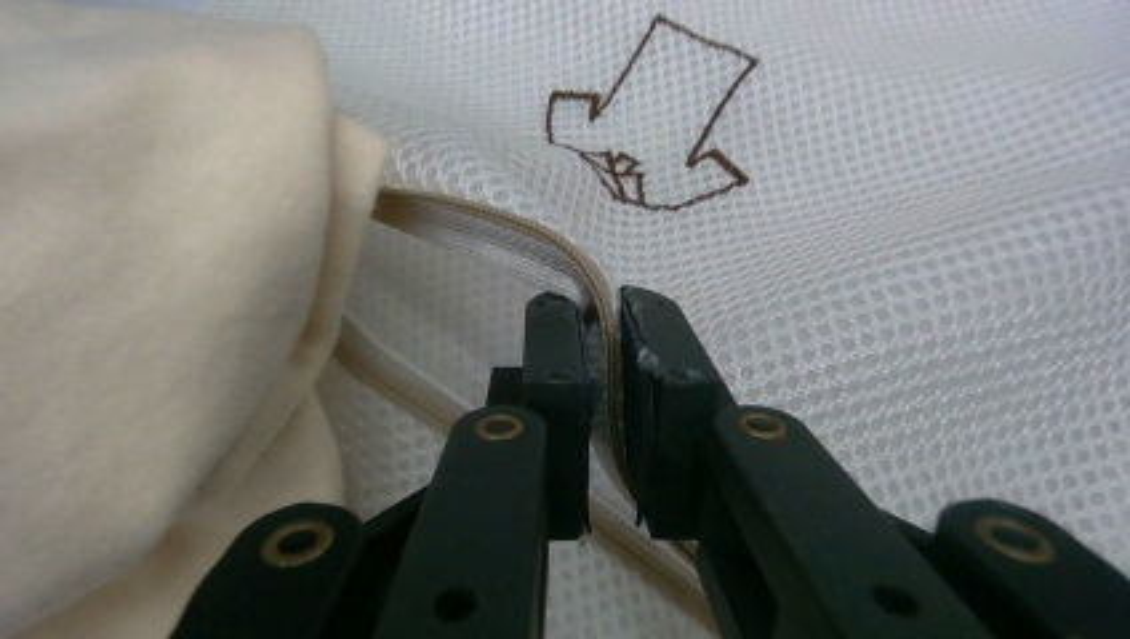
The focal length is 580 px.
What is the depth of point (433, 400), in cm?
12.6
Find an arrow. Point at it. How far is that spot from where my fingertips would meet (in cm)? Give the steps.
Where the fingertips would meet: at (609, 352), depth ≈ 11.2 cm
Arrow: at (646, 121), depth ≈ 16.9 cm
Ahead = object depth − fingertip depth = 16.9 − 11.2 = 5.7 cm
Right of the fingertips ≈ 1.5 cm
Down from the fingertips ≈ -6.4 cm
Straight-line distance = √(ahead² + right² + down²) = √(5.7² + 1.5² + (-6.4)²) = 8.7 cm
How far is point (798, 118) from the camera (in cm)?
16.4
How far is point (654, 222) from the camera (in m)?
0.158
